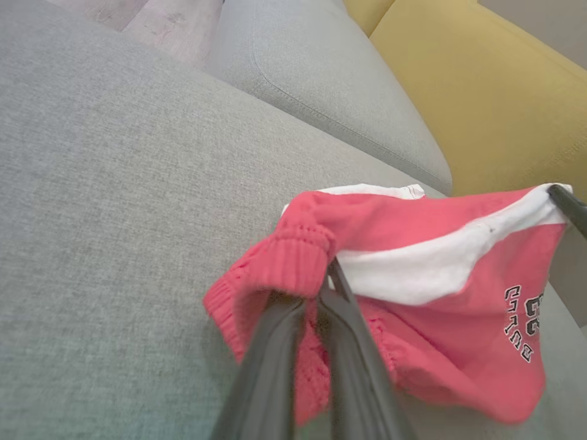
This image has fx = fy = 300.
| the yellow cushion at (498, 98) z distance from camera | 0.72 m |
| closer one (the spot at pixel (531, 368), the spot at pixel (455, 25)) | the spot at pixel (531, 368) |
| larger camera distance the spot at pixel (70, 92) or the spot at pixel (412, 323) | the spot at pixel (70, 92) |
